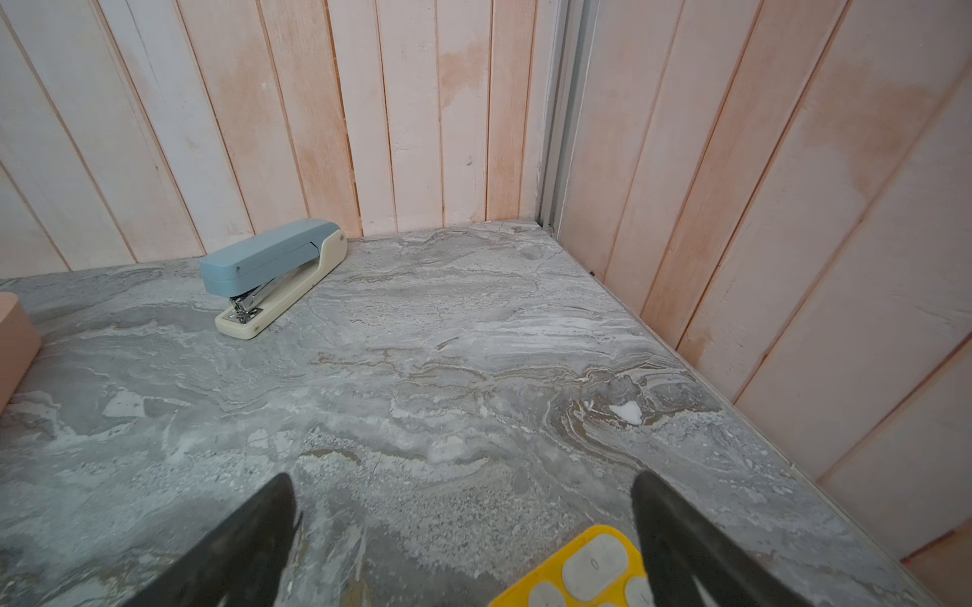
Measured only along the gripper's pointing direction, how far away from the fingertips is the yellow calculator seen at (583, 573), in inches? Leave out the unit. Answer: 1.0
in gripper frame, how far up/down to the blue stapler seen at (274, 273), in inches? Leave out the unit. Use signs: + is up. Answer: -1.3
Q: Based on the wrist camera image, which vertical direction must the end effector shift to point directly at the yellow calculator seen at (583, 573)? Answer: down
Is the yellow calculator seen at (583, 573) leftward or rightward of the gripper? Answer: right
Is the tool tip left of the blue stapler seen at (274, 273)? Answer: nope
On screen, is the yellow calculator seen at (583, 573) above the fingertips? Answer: nope
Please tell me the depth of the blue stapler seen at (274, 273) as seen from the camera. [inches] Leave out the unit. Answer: 12.1
